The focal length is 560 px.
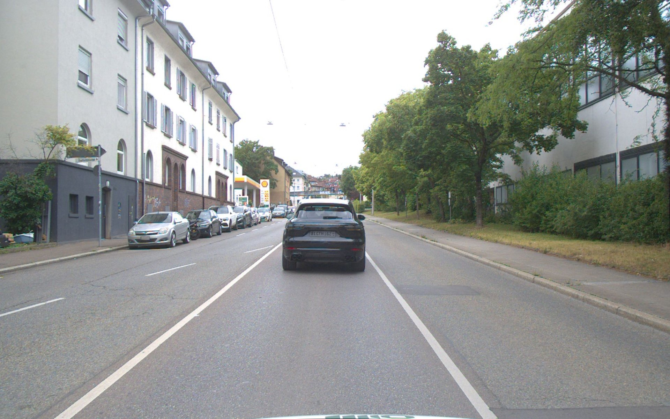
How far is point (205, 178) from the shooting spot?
155 feet

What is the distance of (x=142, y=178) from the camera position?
31321mm

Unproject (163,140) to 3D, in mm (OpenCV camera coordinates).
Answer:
(-11116, -3909, 35463)

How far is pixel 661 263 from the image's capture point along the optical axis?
12.0 meters

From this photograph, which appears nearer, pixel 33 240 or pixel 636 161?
pixel 33 240

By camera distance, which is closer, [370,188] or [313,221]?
[313,221]

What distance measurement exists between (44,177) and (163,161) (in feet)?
47.5

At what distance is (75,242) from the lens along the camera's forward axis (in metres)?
22.9

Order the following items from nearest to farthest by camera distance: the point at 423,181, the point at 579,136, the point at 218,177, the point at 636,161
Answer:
1. the point at 636,161
2. the point at 579,136
3. the point at 423,181
4. the point at 218,177

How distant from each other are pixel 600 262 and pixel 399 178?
40.1m

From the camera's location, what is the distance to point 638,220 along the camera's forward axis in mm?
15559

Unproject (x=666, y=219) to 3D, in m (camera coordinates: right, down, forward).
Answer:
(8.90, 0.34, 15.39)

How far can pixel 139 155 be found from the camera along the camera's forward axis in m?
30.8

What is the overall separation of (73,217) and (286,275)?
46.5ft

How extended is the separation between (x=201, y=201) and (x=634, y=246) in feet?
117

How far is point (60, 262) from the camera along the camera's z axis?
17.0 m

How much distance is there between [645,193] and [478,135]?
15658 mm

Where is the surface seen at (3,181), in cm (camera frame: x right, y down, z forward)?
(-1295, -92, 2167)

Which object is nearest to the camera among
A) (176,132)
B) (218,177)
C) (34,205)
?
(34,205)

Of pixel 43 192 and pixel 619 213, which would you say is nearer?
pixel 619 213

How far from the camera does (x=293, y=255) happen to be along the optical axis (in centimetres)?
1244

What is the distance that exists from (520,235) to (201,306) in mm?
16712

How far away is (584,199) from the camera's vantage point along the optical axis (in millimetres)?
20358
